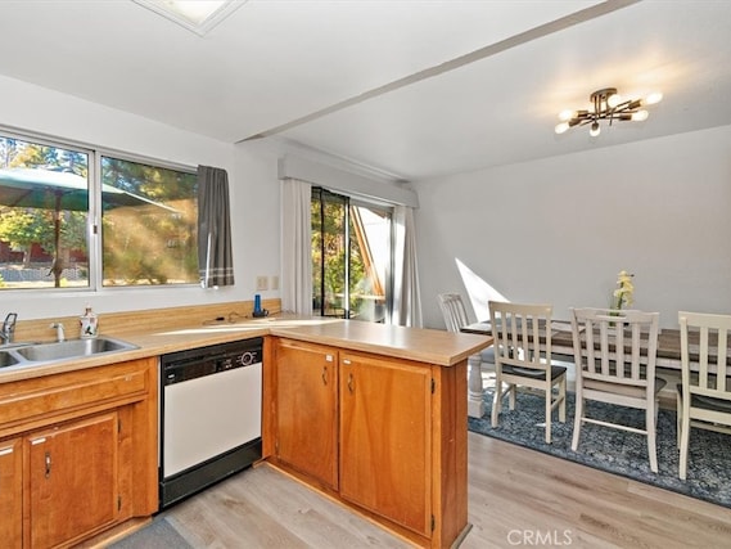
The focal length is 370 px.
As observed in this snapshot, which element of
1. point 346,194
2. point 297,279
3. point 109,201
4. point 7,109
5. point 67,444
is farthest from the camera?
point 346,194

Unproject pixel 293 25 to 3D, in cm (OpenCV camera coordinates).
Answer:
(-30, -104, 151)

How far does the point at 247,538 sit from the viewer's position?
68.6 inches

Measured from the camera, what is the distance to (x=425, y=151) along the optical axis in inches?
149

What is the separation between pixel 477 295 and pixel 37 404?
4216mm

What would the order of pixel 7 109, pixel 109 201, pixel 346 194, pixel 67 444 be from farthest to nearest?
pixel 346 194 > pixel 109 201 > pixel 7 109 > pixel 67 444

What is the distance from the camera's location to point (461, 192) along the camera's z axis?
4756 mm

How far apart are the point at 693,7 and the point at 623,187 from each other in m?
2.32

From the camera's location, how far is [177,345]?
6.23 ft

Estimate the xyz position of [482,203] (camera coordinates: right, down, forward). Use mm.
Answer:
(1433, -873, 4593)

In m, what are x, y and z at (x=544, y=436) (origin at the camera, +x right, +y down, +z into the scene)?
(1.35, 1.23, 2.85)

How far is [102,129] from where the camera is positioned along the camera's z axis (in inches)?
87.1

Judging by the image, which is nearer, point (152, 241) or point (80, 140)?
point (80, 140)

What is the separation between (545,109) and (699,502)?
8.65ft

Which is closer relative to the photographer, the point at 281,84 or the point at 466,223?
the point at 281,84

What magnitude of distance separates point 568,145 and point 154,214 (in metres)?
3.81

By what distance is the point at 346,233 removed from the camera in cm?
429

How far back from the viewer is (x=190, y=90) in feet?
6.74

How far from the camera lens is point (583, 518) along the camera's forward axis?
1.95 m

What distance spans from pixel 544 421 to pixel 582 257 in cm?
181

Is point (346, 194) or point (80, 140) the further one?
point (346, 194)

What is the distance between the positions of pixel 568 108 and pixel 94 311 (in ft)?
11.6

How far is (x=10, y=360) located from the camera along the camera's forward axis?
170 centimetres
